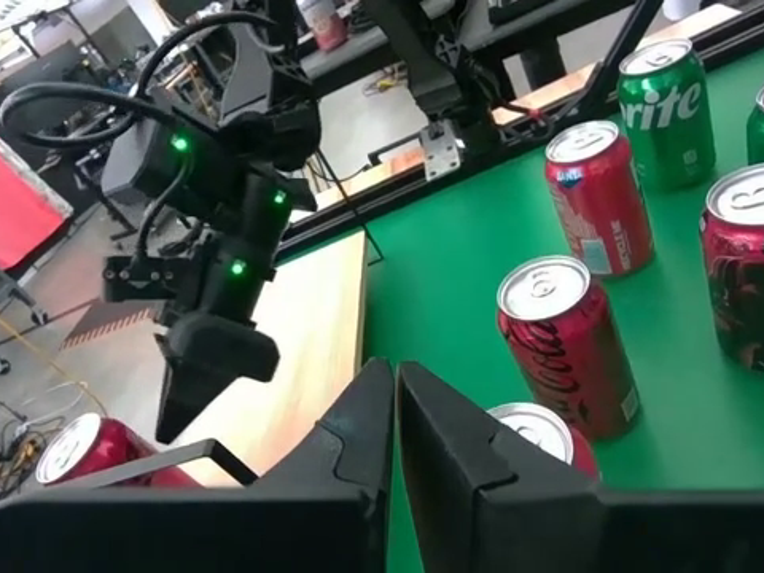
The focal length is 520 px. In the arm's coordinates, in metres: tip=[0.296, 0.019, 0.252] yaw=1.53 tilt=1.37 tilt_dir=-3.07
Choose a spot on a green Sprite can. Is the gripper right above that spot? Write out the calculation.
Green Sprite can: pixel (662, 80)
Where the gripper would land: below the picture
Gap right in the picture ≈ 0.218 m
Gap up in the picture ≈ 0.370 m
Picture right, in the arm's axes = (cos(yaw), sin(yaw)) = (cos(1.53), sin(1.53)) = (0.041, 0.999)
Picture up, in the arm's axes = (-sin(yaw), cos(yaw)) = (-0.999, 0.041)
Move = gap right × picture right + gap up × picture up = 0.218 × (0.041, 0.999) + 0.370 × (-0.999, 0.041) = (-0.361, 0.233) m
New position = tip + move = (0.296, 0.019) + (-0.361, 0.233) = (-0.065, 0.252) m
Length of the move = √((-0.361)² + 0.233²) = 0.430 m
Lined up (within 0.02 m)? 0.430 ≥ 0.02, so no
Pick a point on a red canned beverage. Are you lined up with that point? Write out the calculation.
Red canned beverage: pixel (588, 172)
Where the gripper would land: below the picture
Gap right in the picture ≈ 0.121 m
Gap up in the picture ≈ 0.290 m
Picture right, in the arm's axes = (cos(yaw), sin(yaw)) = (cos(1.53), sin(1.53)) = (0.041, 0.999)
Picture up, in the arm's axes = (-sin(yaw), cos(yaw)) = (-0.999, 0.041)
Move = gap right × picture right + gap up × picture up = 0.121 × (0.041, 0.999) + 0.290 × (-0.999, 0.041) = (-0.285, 0.133) m
New position = tip + move = (0.296, 0.019) + (-0.285, 0.133) = (0.011, 0.152) m
Length of the move = √((-0.285)² + 0.133²) = 0.315 m
Lined up (within 0.02 m)? 0.315 ≥ 0.02, so no
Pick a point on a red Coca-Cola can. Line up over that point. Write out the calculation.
Red Coca-Cola can: pixel (96, 444)
Where the gripper would land: below the picture
Gap right in the picture ≈ -0.257 m
Gap up in the picture ≈ 0.155 m
Picture right, in the arm's axes = (cos(yaw), sin(yaw)) = (cos(1.53), sin(1.53)) = (0.041, 0.999)
Picture up, in the arm's axes = (-sin(yaw), cos(yaw)) = (-0.999, 0.041)
Move = gap right × picture right + gap up × picture up = -0.257 × (0.041, 0.999) + 0.155 × (-0.999, 0.041) = (-0.165, -0.250) m
New position = tip + move = (0.296, 0.019) + (-0.165, -0.250) = (0.131, -0.231) m
Length of the move = √((-0.165)² + (-0.250)²) = 0.300 m
Lined up before moving (within 0.02 m)? 0.300 ≥ 0.02, so no
